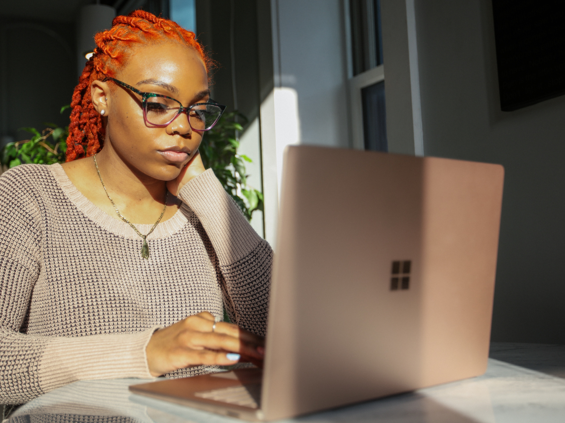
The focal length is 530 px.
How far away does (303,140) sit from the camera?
2772mm

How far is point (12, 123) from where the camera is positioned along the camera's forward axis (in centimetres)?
556

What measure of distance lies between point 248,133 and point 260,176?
267 mm

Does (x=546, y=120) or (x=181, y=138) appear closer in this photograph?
(x=181, y=138)

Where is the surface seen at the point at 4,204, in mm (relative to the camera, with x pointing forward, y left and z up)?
(991, 534, 13)

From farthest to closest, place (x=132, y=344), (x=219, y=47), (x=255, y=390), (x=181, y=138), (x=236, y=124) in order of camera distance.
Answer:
(x=219, y=47) → (x=236, y=124) → (x=181, y=138) → (x=132, y=344) → (x=255, y=390)

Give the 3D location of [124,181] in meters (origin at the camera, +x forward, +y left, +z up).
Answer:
(1.23, 0.37, 0.07)

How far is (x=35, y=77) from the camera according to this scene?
18.5 ft

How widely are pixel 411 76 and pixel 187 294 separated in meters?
1.11

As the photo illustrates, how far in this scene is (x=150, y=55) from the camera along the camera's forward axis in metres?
1.13

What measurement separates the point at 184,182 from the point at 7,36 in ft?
17.6

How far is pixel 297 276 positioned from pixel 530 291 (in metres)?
1.18

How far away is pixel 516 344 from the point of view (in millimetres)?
1124

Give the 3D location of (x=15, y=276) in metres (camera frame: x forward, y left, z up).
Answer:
(0.93, 0.48, -0.12)

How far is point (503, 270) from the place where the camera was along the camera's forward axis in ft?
4.92

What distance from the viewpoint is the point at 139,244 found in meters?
1.16

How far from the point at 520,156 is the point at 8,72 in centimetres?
559

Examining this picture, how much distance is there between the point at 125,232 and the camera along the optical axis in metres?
1.16

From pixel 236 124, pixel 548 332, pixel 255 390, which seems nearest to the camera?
pixel 255 390

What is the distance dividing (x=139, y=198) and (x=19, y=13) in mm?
5317

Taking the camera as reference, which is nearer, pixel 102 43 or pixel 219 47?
pixel 102 43

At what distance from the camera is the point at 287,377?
0.46m
